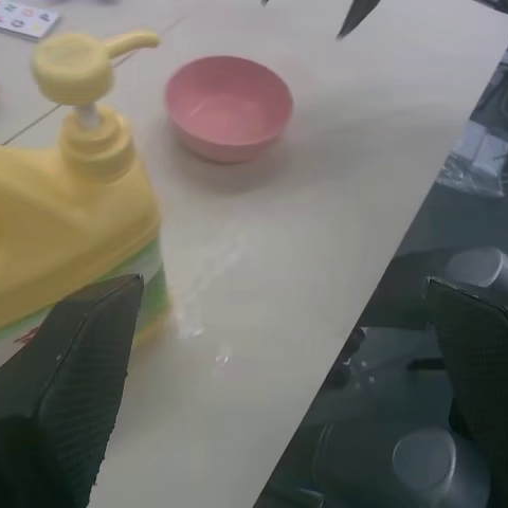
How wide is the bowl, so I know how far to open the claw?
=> I'd put it at 0.124 metres.
